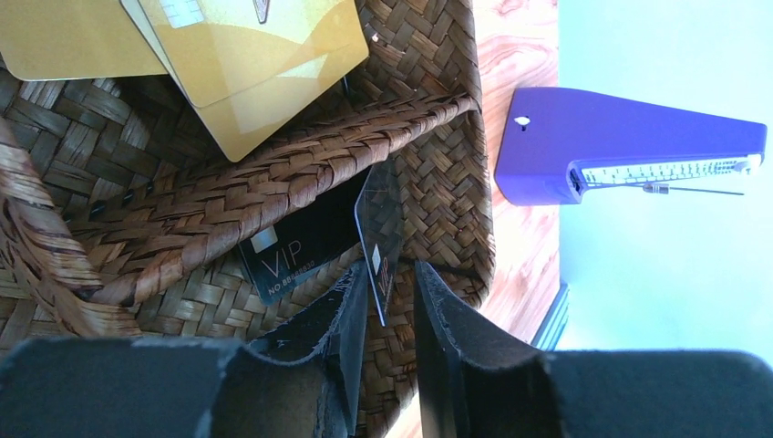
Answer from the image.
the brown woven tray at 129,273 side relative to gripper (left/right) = Left.
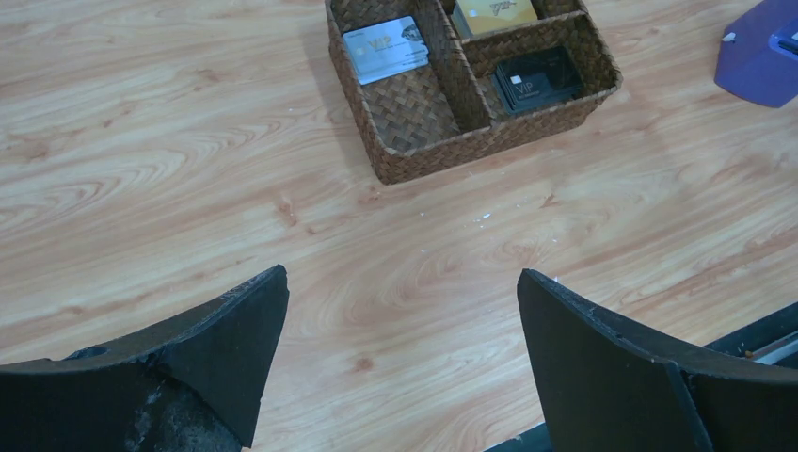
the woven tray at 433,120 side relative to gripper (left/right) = Right.
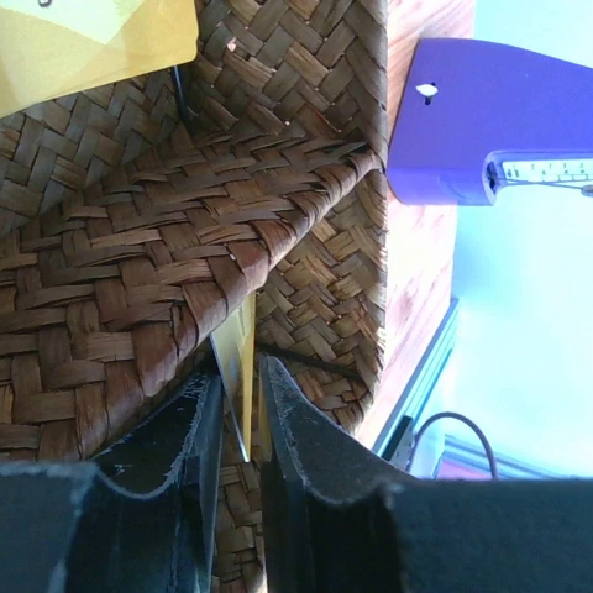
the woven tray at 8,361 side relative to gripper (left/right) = Left.
